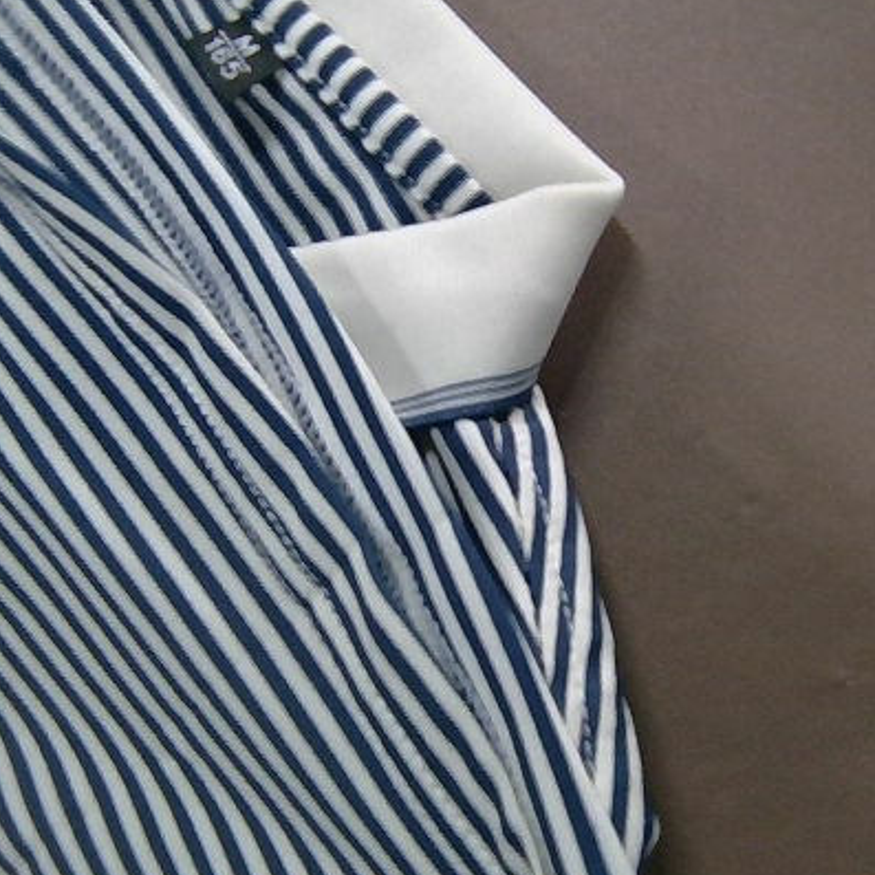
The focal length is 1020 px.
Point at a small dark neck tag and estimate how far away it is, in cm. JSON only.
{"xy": [232, 58], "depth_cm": 20.9}
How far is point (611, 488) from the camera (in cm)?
19.9
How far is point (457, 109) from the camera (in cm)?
20.1
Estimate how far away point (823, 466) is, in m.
0.193
